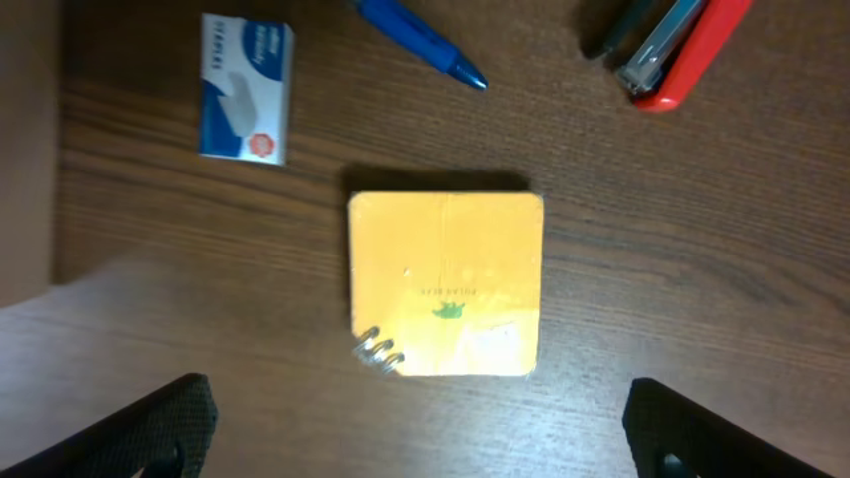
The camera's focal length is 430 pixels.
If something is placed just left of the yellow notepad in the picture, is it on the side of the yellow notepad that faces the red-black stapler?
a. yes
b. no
b. no
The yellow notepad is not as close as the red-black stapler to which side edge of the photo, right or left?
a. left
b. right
b. right
